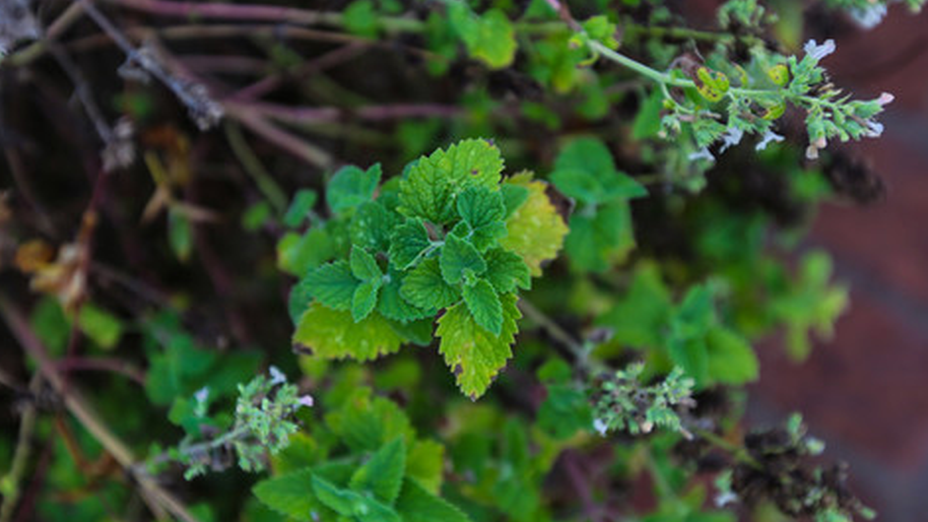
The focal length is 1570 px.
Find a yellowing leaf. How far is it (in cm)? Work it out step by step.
Pixel: (534, 225)
Opposite edges: (529, 174), (538, 274)
Span in the image = √((538 − 529)² + (274 − 174)²) = 100 px
Real span ≈ 2.9 cm
Distance from the camera = focal length × real span ÷ span in the image = 1570 × 2.9 ÷ 100 = 45.5 cm
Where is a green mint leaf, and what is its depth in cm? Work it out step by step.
Pixel: (477, 345)
Opposite edges: (462, 389), (505, 294)
Span in the image = √((505 − 462)² + (389 − 294)²) = 104 px
Real span ≈ 2.8 cm
Distance from the camera = focal length × real span ÷ span in the image = 1570 × 2.8 ÷ 104 = 42.3 cm
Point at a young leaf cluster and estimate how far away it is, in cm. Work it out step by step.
Pixel: (424, 261)
Opposite edges: (294, 306), (556, 215)
Span in the image = √((556 − 294)² + (306 − 215)²) = 277 px
Real span ≈ 7.5 cm
Distance from the camera = focal length × real span ÷ span in the image = 1570 × 7.5 ÷ 277 = 42.5 cm
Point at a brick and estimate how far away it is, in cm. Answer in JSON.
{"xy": [871, 387], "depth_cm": 80.8}
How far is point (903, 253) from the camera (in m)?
0.81
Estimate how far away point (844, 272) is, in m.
0.81
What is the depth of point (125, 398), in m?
0.61
